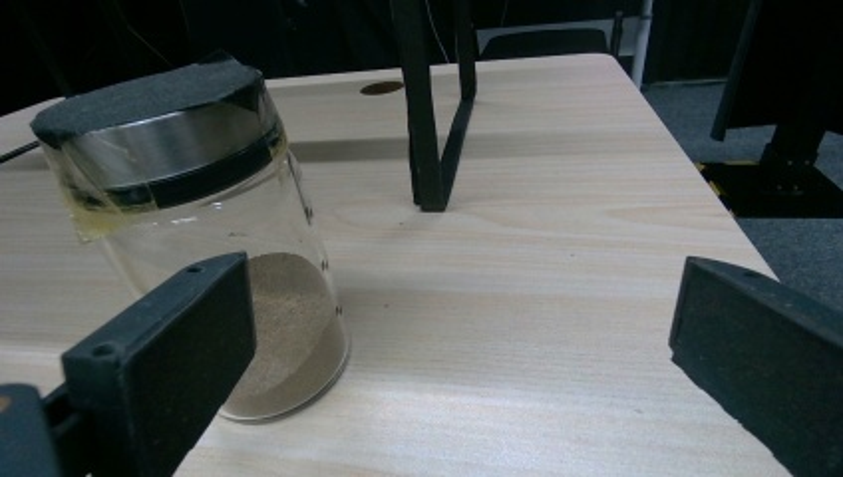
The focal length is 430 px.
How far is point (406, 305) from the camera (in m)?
0.19
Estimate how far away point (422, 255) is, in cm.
21.7
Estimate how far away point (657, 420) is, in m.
0.13
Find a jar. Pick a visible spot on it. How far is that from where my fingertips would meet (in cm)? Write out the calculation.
Where the fingertips would meet: at (454, 263), depth: about 11.2 cm
Jar: at (203, 227), depth: about 10.7 cm
Ahead = object depth - fingertip depth = 10.7 - 11.2 = -0.5 cm
Right of the fingertips: about -6.2 cm
Down from the fingertips: about -0.9 cm
Straight-line distance = sqrt(ahead^2 + right^2 + down^2) = sqrt((-0.5)^2 + (-6.2)^2 + (-0.9)^2) = 6.3 cm
